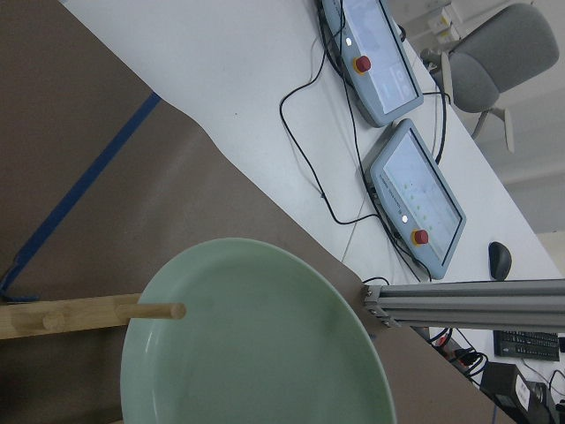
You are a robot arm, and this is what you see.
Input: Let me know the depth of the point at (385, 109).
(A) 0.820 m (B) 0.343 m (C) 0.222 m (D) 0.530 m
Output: A
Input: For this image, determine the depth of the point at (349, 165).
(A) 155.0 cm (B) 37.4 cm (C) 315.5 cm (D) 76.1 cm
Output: D
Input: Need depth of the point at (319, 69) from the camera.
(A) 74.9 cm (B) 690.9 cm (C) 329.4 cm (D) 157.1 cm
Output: A
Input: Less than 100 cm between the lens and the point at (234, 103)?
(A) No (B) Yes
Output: B
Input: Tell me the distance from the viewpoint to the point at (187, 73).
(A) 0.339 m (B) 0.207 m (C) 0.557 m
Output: C
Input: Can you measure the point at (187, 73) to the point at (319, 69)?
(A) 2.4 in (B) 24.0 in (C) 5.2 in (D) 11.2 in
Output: D
